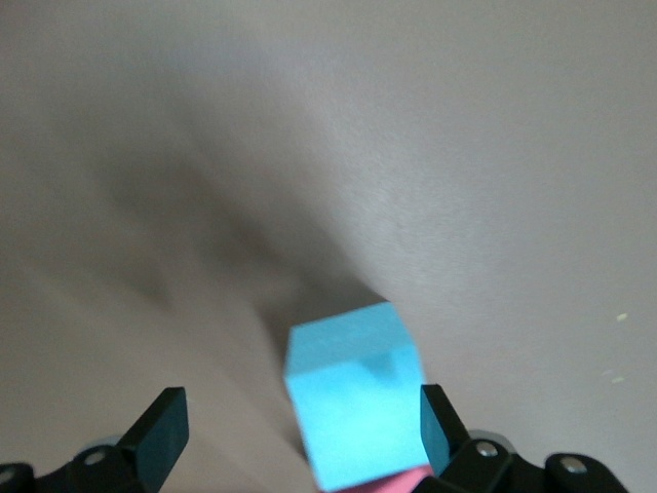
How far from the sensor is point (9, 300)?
0.215 m

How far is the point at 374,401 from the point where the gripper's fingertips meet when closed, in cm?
3.4

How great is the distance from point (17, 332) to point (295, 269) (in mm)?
158

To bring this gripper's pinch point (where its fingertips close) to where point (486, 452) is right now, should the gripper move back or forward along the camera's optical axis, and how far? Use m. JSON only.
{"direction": "back", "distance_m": 0.061}

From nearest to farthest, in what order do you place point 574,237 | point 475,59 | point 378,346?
point 378,346
point 475,59
point 574,237

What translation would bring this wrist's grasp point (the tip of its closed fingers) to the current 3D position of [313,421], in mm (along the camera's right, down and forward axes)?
(3, 18, 13)

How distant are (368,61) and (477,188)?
0.291ft

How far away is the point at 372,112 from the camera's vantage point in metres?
0.206

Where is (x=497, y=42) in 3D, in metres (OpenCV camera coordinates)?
(0.085, -0.105, 0.202)

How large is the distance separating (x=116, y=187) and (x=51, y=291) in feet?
0.227

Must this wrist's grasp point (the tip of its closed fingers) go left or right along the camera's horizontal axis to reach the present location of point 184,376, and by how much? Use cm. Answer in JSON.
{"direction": "left", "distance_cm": 7.4}

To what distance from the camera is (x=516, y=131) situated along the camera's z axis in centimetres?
21.1

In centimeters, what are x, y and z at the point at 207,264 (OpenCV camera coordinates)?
(-6.7, 0.9, 21.7)

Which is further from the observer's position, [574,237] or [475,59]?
[574,237]

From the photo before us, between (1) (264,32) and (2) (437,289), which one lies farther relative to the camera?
(2) (437,289)

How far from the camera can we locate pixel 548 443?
24.7cm

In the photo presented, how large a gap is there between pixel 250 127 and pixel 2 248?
0.148m

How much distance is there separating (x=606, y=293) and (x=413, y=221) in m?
0.124

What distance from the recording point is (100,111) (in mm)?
200

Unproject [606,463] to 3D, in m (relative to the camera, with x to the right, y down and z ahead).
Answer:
(0.176, 0.138, 0.252)

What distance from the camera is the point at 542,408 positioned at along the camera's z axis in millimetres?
242

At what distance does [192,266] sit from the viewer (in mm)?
217

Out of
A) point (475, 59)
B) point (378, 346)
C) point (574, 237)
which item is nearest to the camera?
point (378, 346)

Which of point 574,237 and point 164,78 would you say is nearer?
point 164,78

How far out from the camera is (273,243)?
0.710 feet

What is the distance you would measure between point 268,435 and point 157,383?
72 millimetres

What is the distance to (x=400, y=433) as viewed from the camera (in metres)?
0.180
